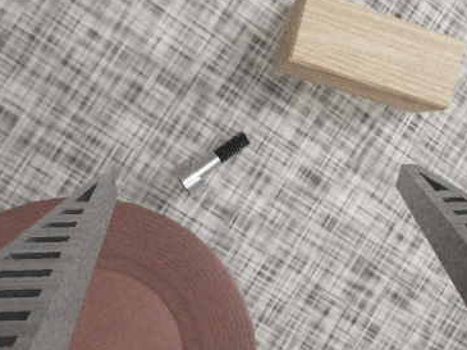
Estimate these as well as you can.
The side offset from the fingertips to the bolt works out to 2cm to the left.
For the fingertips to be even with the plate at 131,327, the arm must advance 2cm.
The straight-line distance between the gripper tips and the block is 11cm.
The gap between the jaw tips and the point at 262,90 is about 10cm.
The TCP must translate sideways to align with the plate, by 6cm to the left.
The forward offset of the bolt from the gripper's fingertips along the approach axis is 6cm.
